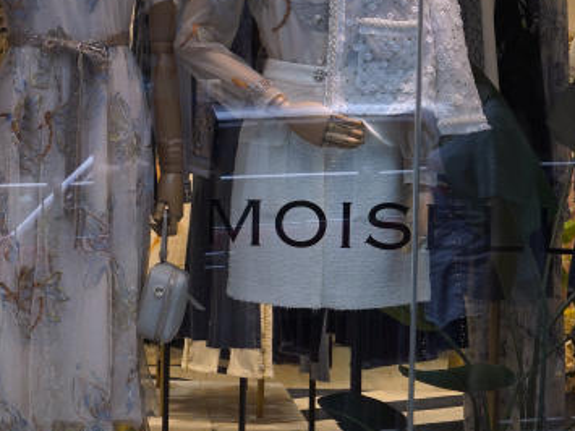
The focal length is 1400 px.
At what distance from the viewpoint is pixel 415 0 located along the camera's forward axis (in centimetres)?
300

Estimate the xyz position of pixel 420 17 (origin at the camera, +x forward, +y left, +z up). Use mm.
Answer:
(2994, -284, 425)

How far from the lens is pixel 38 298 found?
9.62ft

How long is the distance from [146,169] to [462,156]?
2.24 ft

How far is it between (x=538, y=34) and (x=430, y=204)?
17.6 inches

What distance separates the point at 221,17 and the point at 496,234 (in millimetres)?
762

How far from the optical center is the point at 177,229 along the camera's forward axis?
294 cm

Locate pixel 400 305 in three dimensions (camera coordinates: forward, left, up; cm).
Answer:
(303, -24, -19)

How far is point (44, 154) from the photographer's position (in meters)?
2.91

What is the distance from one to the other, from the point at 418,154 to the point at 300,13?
394mm

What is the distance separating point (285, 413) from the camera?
3.02 metres

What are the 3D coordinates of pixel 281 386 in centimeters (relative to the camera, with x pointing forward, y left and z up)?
(300, 1, -36)

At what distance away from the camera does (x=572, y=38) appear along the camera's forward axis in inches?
121

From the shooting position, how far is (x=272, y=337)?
2987mm

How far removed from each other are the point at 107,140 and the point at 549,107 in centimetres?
96

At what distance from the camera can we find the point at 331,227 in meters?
3.00

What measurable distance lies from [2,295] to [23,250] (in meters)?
0.10

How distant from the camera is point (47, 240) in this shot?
2930 mm
